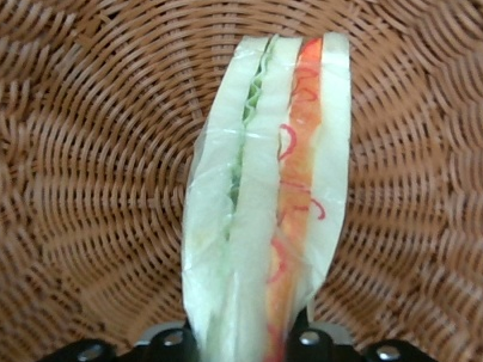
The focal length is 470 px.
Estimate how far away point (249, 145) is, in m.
0.155
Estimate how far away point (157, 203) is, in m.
0.241
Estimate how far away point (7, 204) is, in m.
0.235
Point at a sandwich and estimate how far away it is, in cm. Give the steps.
Position in the image: (268, 220)
Edge pixels: (183, 228), (338, 237)
Span in pixels = sqrt((338 - 183)^2 + (237 - 228)^2) = 155 px
Real span: about 4.8 cm
Depth = focal length * real span / span in pixels = 470 * 4.8 / 155 = 14.6 cm
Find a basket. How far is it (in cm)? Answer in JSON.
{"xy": [48, 172], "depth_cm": 23.8}
